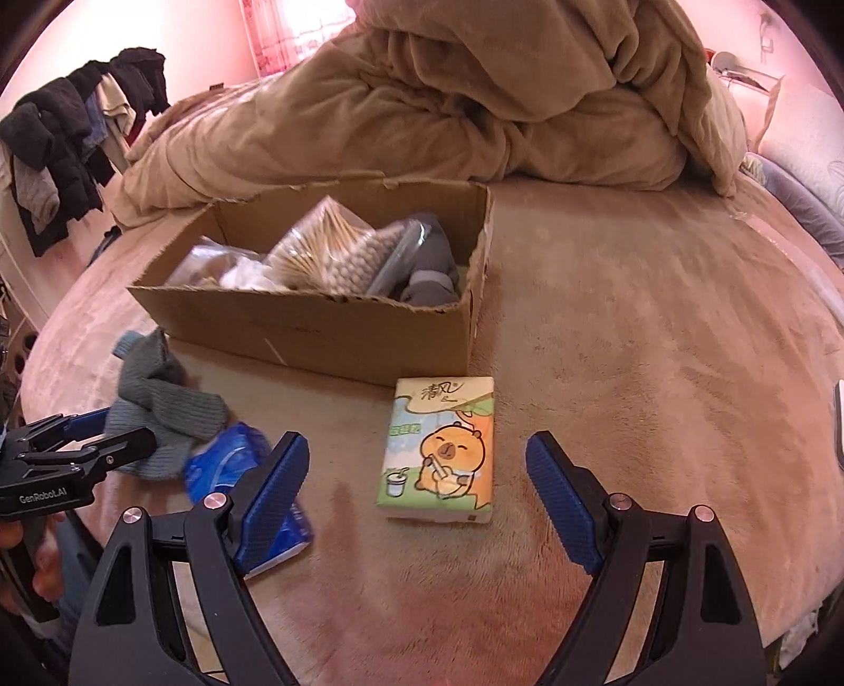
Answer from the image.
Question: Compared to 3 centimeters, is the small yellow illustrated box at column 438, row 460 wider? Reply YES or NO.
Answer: YES

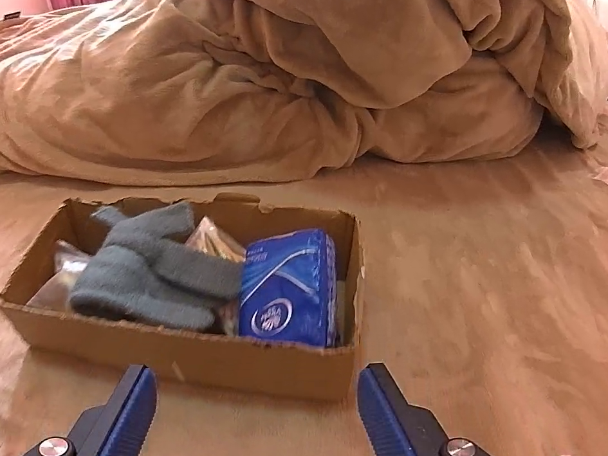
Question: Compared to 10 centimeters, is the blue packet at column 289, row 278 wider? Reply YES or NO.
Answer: NO

